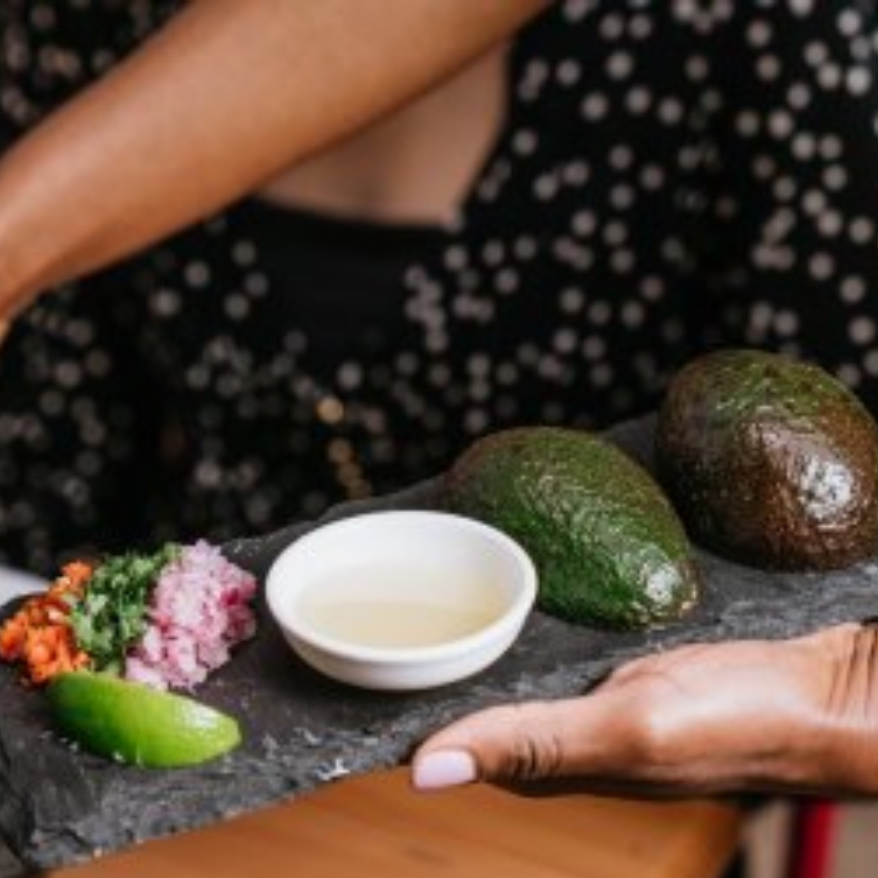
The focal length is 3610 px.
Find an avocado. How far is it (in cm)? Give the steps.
Pixel: (578, 526)
Endpoints: (473, 445), (690, 606)
Size in pixels = sqrt((690 - 473)^2 + (606 - 445)^2) = 270 px
Physical size: about 9.1 cm
Distance = focal length * physical size / size in pixels = 3610 * 9.1 / 270 = 121.7 cm
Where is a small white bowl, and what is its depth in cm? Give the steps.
Pixel: (400, 599)
Endpoints: (267, 603), (533, 592)
Size in pixels = sqrt((533 - 267)^2 + (603 - 592)^2) = 266 px
Physical size: about 9.0 cm
Distance = focal length * physical size / size in pixels = 3610 * 9.0 / 266 = 122.1 cm
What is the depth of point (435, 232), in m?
1.889
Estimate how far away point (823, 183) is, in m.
1.818
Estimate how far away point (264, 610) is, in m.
1.236
